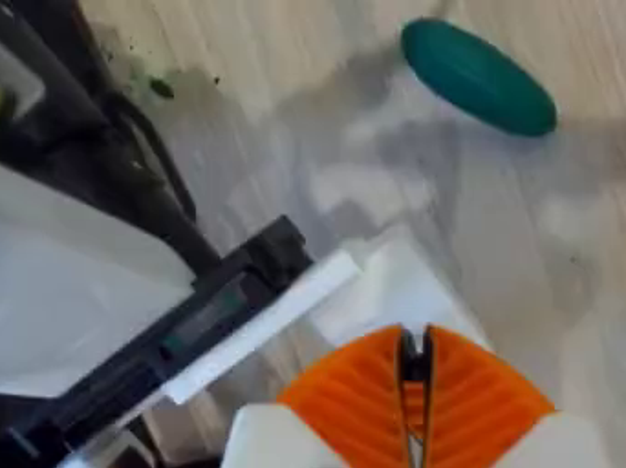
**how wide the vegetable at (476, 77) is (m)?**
Roughly 0.033 m.

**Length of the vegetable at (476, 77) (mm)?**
It measures roughly 90 mm.

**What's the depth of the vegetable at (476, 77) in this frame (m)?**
That's 0.328 m.

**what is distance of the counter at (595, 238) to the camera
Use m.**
Roughly 0.374 m.

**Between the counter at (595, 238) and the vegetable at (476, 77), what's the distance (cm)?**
Close to 11.2 cm.

